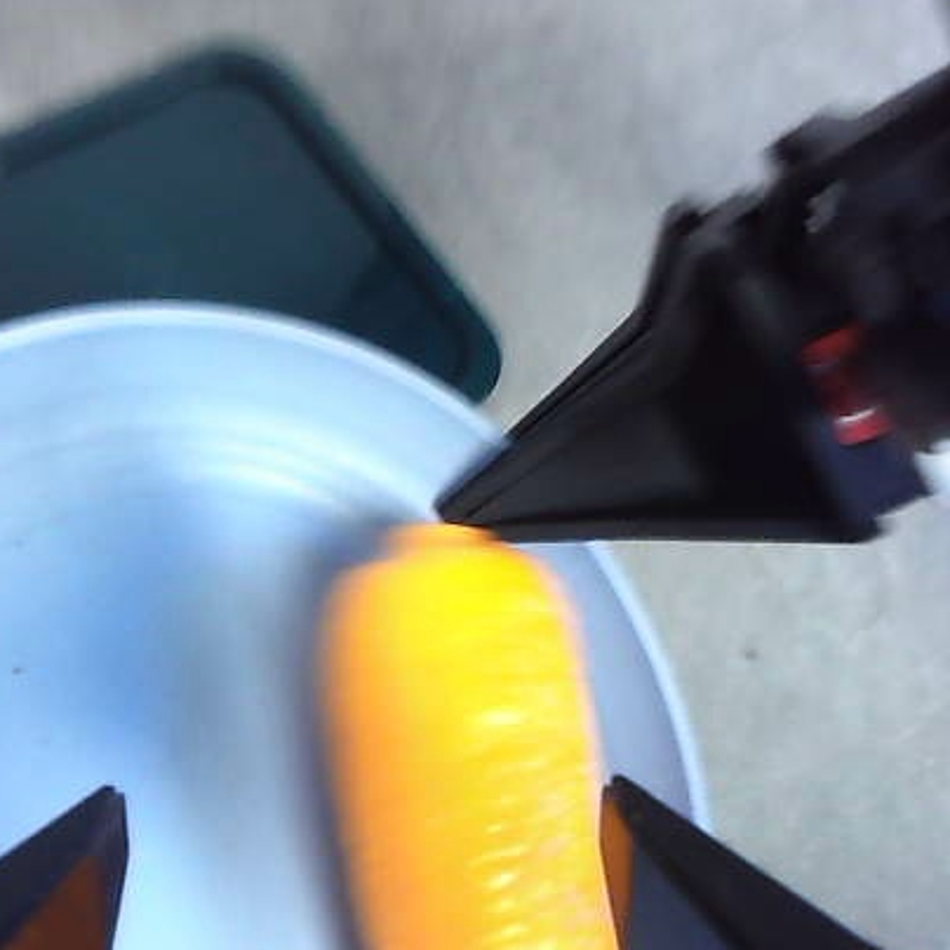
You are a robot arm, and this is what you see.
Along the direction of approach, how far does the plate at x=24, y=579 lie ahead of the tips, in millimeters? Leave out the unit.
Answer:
118
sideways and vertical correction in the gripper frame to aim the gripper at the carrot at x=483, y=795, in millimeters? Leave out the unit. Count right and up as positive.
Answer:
22, -49
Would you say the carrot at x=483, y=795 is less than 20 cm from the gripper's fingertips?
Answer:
Yes.
